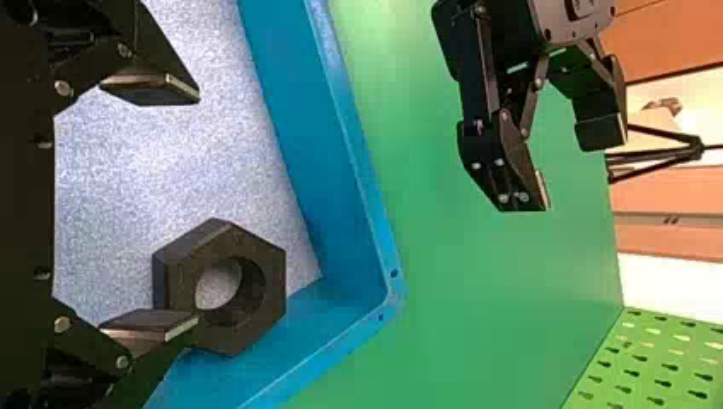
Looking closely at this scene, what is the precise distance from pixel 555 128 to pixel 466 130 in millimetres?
585

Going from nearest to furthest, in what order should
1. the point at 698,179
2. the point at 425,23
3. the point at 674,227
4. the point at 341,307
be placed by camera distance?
the point at 341,307 → the point at 425,23 → the point at 674,227 → the point at 698,179

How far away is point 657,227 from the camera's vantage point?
1.409 metres

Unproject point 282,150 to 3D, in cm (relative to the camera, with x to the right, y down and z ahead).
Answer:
(-7.3, -5.1, 33.1)

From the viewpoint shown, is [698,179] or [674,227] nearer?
[674,227]

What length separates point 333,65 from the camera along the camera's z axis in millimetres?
264

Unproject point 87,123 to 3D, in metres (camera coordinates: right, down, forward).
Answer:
(-0.183, -0.056, 0.242)

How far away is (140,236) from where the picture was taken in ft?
0.861

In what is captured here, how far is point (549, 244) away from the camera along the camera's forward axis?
661mm

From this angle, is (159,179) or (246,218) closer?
(159,179)

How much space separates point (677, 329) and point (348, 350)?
897mm

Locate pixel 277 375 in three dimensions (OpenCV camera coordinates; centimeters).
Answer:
(-5.7, 11.2, 24.3)

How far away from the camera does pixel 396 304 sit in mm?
303

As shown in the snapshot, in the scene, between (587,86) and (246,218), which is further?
(246,218)

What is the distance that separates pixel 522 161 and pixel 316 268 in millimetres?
242

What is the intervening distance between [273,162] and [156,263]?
126 mm

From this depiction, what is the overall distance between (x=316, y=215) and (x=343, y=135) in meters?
0.089

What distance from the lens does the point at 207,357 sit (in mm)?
279

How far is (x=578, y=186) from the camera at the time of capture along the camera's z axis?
72.5 cm

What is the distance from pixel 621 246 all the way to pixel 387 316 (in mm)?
1413

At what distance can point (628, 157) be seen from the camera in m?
1.044

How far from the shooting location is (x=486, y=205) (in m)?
0.540

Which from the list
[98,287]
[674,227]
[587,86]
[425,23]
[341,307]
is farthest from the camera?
[674,227]
